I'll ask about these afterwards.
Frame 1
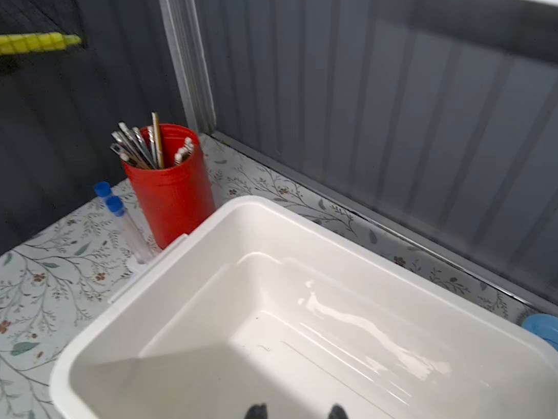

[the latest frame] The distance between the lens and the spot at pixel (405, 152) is 518 millimeters.
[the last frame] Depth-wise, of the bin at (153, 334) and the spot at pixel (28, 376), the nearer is the bin at (153, 334).
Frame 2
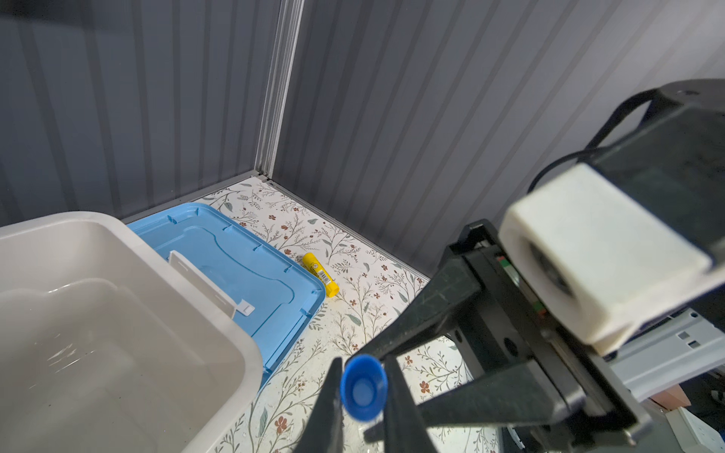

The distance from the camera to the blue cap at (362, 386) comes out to 77 millimeters.
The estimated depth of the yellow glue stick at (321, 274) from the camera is 498 millimeters.
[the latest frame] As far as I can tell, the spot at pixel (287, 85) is 651 millimeters from the camera.
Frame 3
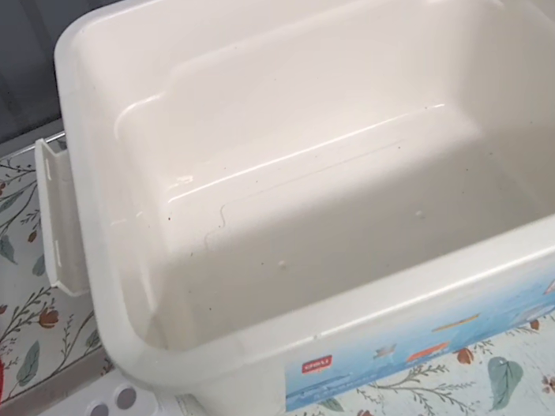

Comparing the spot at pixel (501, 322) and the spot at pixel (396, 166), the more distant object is the spot at pixel (396, 166).
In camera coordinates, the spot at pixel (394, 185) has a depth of 447 millimeters.
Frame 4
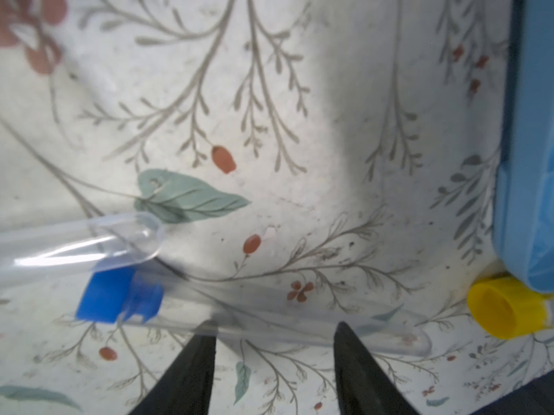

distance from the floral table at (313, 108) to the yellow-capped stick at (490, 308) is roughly 136 millimeters
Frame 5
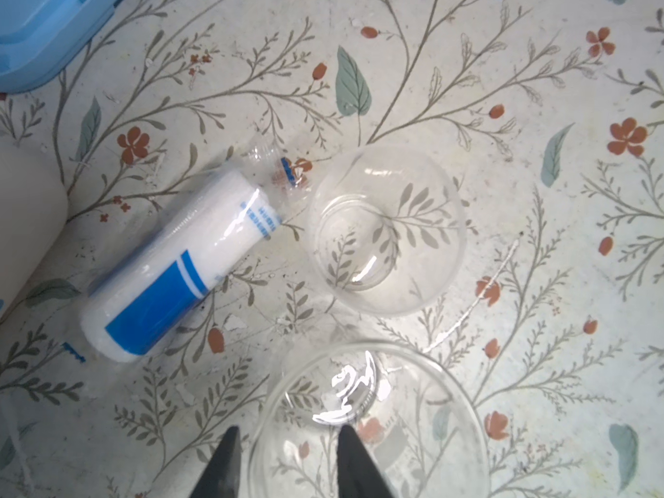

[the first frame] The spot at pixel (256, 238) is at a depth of 400 millimeters.
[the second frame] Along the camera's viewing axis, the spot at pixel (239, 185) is 642 millimeters out.
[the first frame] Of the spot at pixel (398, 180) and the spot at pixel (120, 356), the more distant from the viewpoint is the spot at pixel (398, 180).
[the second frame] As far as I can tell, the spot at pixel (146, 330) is 260 millimeters from the camera.
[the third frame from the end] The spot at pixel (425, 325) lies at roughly 281 millimeters from the camera.
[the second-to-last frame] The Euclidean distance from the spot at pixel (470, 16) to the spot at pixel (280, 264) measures 94 millimeters.
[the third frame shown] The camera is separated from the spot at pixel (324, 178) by 452 millimeters.
